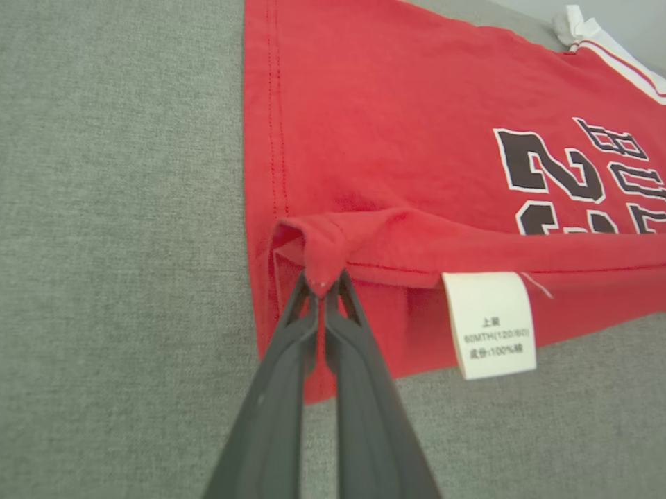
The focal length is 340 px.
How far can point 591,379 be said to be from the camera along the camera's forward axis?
166mm

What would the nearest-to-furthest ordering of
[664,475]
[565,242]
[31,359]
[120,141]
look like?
1. [31,359]
2. [120,141]
3. [565,242]
4. [664,475]

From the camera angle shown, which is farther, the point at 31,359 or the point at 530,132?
the point at 530,132

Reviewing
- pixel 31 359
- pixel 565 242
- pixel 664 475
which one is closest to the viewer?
pixel 31 359

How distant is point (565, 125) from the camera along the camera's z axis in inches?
8.57

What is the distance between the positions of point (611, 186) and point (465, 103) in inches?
4.31

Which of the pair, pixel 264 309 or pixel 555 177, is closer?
pixel 264 309

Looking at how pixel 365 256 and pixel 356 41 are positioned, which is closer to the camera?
pixel 365 256

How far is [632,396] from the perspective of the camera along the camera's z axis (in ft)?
0.567

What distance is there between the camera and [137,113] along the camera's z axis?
0.132 meters

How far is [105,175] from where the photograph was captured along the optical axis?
0.396 ft

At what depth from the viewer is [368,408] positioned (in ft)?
0.199

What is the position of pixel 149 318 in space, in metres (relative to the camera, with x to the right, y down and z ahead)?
(-0.064, 0.024, 0.113)

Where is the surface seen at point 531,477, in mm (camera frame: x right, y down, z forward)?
(84, 97, 145)

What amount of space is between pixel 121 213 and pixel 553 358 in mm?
197

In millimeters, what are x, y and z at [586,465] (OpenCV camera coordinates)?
(116, 100, 155)

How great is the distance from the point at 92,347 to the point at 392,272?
0.105 m

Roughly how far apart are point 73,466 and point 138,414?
0.023 m

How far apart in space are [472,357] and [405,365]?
1.63 inches

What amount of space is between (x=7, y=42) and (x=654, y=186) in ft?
1.242

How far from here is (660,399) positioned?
0.590 ft

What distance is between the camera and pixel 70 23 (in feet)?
0.447

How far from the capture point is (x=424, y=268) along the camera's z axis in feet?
0.404
